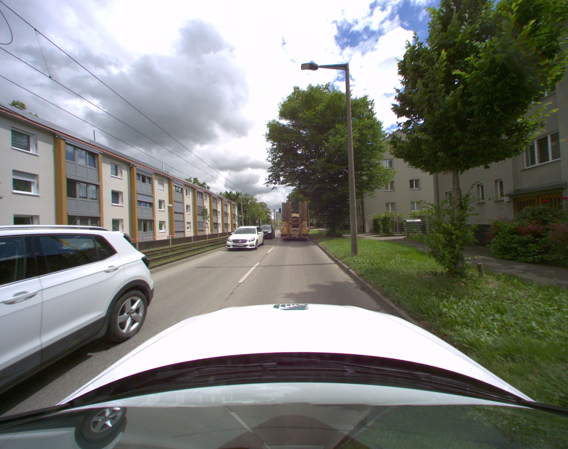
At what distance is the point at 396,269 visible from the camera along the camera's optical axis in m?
5.33

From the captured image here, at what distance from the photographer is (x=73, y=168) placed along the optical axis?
625 inches

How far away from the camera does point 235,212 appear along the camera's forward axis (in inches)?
2292

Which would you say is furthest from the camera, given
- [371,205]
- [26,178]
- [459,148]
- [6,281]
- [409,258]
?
[371,205]

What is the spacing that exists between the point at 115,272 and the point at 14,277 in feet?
3.07

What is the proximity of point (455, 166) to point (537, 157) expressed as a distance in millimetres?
9149

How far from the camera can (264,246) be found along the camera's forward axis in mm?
14896

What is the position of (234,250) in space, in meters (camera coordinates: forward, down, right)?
(13.21, 1.68, -3.33)

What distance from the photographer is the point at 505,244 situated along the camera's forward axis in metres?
7.17

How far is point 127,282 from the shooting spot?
115 inches

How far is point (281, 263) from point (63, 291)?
6624 millimetres

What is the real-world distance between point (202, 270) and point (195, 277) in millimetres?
1068

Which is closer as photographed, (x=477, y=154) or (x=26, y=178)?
(x=477, y=154)

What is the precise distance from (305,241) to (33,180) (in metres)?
19.4

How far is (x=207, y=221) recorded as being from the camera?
4064 centimetres

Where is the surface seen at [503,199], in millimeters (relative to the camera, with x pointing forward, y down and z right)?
(10429, -1160, 10588)

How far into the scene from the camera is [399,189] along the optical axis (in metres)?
25.1

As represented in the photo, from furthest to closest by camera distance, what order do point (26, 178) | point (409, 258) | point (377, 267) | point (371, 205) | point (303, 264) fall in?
point (371, 205) > point (26, 178) > point (303, 264) > point (409, 258) > point (377, 267)

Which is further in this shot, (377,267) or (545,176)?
(545,176)

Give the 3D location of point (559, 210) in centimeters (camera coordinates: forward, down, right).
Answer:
(676, -40, 862)

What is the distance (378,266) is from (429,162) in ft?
9.16

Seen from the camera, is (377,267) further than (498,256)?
No

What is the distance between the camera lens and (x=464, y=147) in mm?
3768
